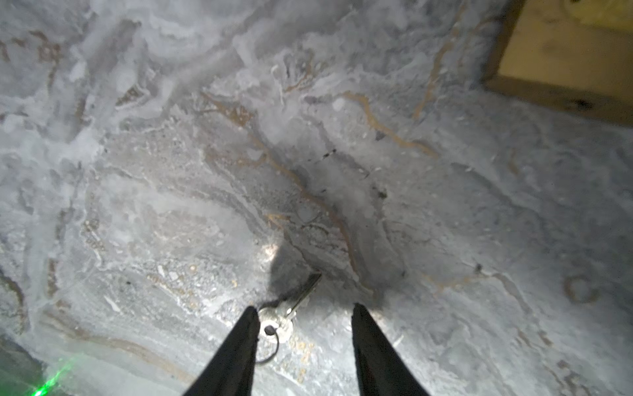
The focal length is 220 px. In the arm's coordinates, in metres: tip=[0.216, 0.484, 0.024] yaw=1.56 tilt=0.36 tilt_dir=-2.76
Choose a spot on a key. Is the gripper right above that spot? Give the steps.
Key: pixel (279, 327)
Going straight down, the gripper lands at: (306, 298)
Gap right in the image: about -0.014 m
Gap up in the image: about -0.016 m
Image right, in the arm's axes = (cos(yaw), sin(yaw)) = (cos(1.56), sin(1.56)) = (0.011, 1.000)
Image up, in the arm's axes = (-sin(yaw), cos(yaw)) = (-1.000, 0.011)
Move = gap right * image right + gap up * image up = -0.014 * (0.011, 1.000) + (-0.016) * (-1.000, 0.011) = (0.016, -0.014) m
Target = tip + move = (0.216, 0.484) + (0.016, -0.014) = (0.232, 0.470) m
Length of the move = sqrt(0.016^2 + (-0.014)^2) = 0.021 m
Lined up (within 0.02 m)? 0.021 >= 0.02, so no
